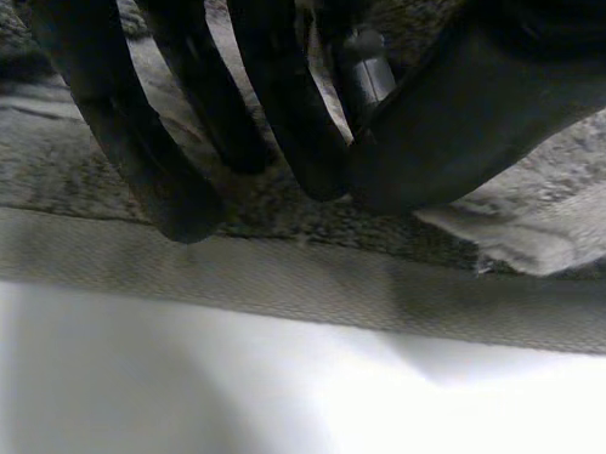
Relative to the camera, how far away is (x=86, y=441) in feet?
0.65

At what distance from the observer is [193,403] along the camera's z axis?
0.20m

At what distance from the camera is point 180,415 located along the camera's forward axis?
0.20 m

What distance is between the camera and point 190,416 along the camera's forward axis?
0.658 ft

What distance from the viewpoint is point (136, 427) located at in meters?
0.20

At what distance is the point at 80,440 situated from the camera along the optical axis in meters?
0.20

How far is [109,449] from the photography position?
7.76 inches

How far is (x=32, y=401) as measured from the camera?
0.668 feet
